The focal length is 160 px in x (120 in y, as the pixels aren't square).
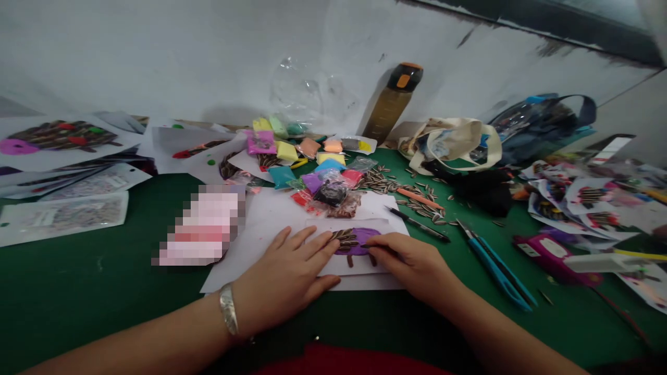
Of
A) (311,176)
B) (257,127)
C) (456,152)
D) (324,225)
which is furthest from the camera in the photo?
(456,152)

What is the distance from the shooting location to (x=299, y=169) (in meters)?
0.387

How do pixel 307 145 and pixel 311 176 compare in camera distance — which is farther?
pixel 307 145

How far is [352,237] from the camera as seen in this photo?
0.264 m

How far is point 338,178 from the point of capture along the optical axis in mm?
322

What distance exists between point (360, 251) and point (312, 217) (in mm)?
105

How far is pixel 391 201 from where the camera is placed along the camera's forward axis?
0.343 m

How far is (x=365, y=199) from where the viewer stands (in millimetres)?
334

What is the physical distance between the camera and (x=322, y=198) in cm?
29.2

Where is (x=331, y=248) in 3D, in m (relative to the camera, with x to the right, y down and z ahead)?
(-0.001, 0.116, 0.234)

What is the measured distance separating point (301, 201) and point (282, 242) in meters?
0.105

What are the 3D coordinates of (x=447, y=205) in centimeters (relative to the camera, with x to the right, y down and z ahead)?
(26.1, 5.5, 36.6)

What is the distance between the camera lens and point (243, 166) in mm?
315

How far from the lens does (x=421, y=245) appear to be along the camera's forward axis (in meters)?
0.194

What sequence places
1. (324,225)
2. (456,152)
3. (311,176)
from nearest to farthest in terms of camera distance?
1. (324,225)
2. (311,176)
3. (456,152)

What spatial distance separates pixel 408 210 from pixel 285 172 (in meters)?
0.276

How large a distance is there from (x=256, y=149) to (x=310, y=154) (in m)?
0.116

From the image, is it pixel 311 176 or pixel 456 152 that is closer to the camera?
pixel 311 176

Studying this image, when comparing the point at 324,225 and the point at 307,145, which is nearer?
the point at 324,225

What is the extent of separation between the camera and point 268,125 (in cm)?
37.9

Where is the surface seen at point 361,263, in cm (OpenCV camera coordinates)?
(4.3, 15.0, 24.0)

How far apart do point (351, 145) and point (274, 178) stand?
0.248 metres

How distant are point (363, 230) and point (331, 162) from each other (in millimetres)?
196
